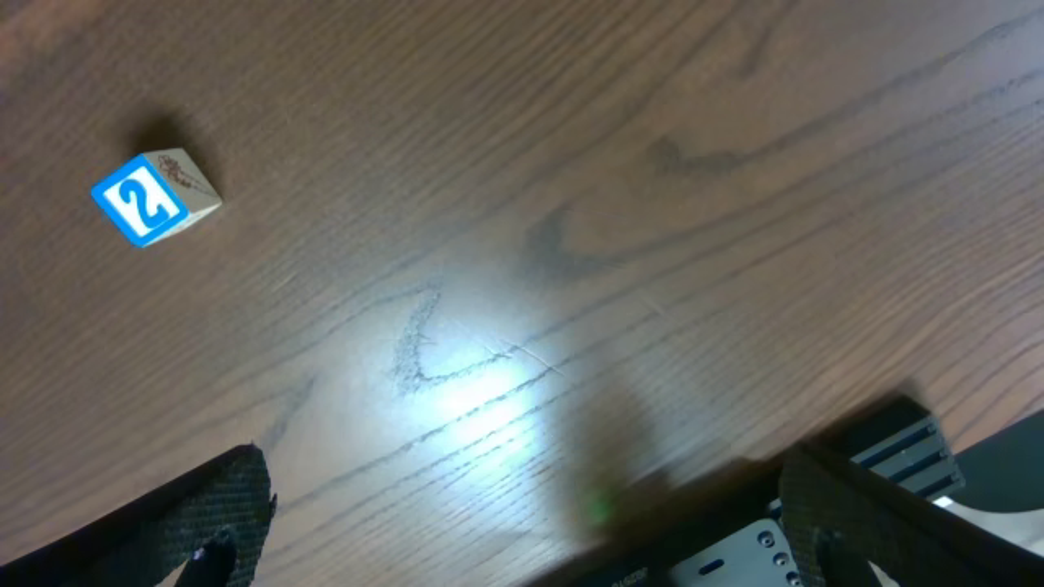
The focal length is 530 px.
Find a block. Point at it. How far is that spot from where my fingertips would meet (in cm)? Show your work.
Where the fingertips would meet: pixel (516, 485), depth ≈ 9.5 cm
Block: pixel (157, 194), depth ≈ 21.7 cm
Ahead = object depth − fingertip depth = 21.7 − 9.5 = 12.2 cm
Right of the fingertips ≈ -14.8 cm
Down from the fingertips ≈ -7.5 cm
Straight-line distance = √(ahead² + right² + down²) = √(12.2² + (-14.8)² + (-7.5)²) = 20.6 cm
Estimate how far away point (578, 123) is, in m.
0.245
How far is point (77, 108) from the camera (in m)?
0.232
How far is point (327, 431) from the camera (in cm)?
29.2
